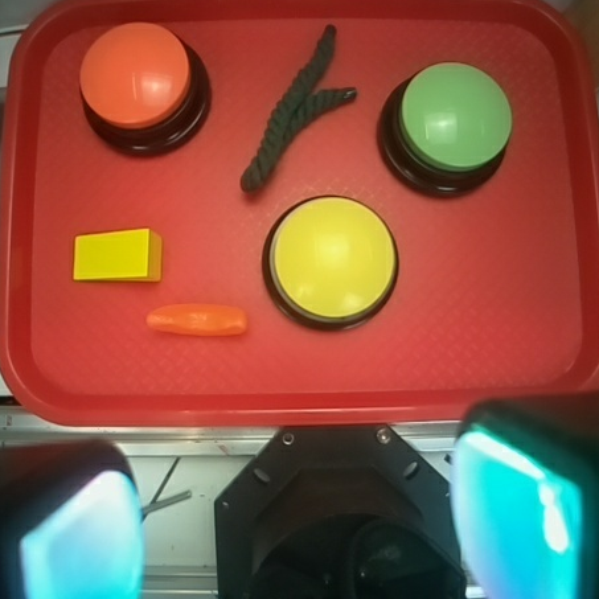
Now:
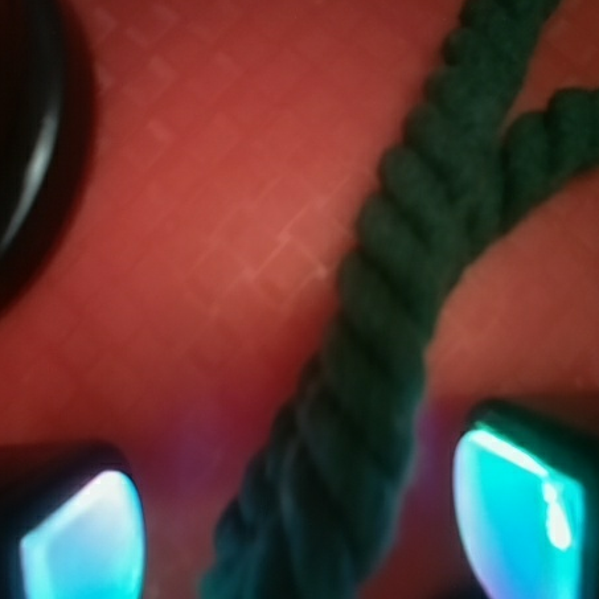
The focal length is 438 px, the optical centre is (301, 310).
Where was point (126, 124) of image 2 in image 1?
[219, 98]
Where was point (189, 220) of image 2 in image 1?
[235, 121]
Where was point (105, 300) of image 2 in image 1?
[214, 140]
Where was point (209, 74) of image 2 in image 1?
[240, 86]
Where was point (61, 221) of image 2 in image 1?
[203, 121]
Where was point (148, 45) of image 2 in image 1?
[224, 78]
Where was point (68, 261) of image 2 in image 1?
[204, 130]
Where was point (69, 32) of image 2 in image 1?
[203, 74]
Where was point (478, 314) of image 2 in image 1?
[304, 143]
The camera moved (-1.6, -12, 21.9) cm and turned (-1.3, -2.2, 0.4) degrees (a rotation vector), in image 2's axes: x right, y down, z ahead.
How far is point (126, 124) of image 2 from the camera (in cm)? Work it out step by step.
Match in image 1: (219, 98)
Lens distortion: small
Without the rotation = (219, 98) rotated by (1.3, 2.2, -0.4) degrees = (234, 88)
Disparity in x = 234 - 126 = 108 px
Pixels from centre = 234 - 301 = -67 px
Depth = (focal length * move right - pixels from centre * move ahead) / disparity = (438 * (-1.6) - (-67) * 21.9) / 108 = (-700.8 - (-1467.3)) / 108 = 766.5 / 108 = 7.1 cm
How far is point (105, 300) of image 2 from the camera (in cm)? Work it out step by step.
Match in image 1: (214, 140)
Lens distortion: small
Without the rotation = (214, 140) rotated by (1.3, 2.2, -0.4) degrees = (229, 130)
Disparity in y = 130 - 300 = -170 px
Pixels from centre = 130 - 310 = -180 px
Depth = (focal length * move down - pixels from centre * move ahead) / disparity = (438 * (-12) - (-180) * 21.9) / (-170) = (-5256 - (-3942)) / (-170) = -1314 / (-170) = 7.7 cm
